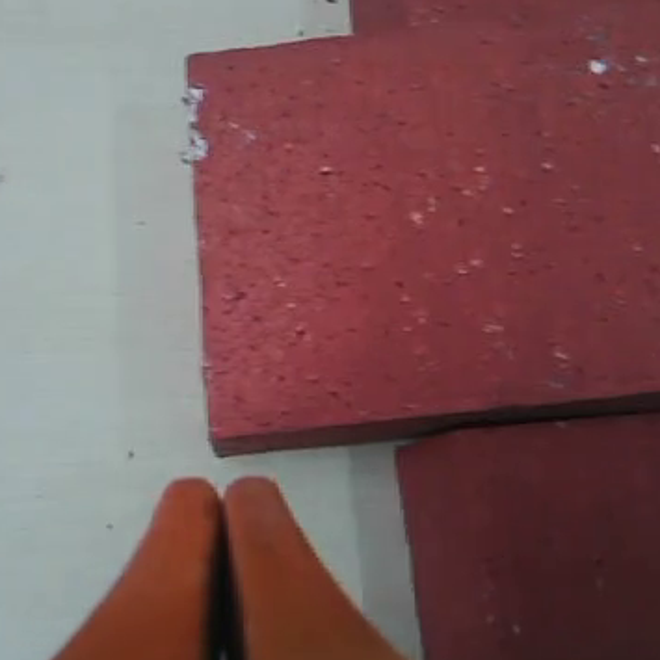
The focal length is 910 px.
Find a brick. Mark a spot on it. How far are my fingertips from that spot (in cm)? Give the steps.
Where the fingertips would meet: pixel (224, 551), depth ≈ 12.0 cm
Brick: pixel (463, 224), depth ≈ 28.1 cm
Ahead = object depth − fingertip depth = 28.1 − 12.0 = 16.1 cm
Right of the fingertips ≈ 7.6 cm
Down from the fingertips ≈ -5.8 cm
Total distance = √(ahead² + right² + down²) = √(16.1² + 7.6² + (-5.8)²) = 18.7 cm
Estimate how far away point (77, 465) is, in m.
0.29
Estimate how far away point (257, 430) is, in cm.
25.1
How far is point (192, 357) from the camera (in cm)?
30.3
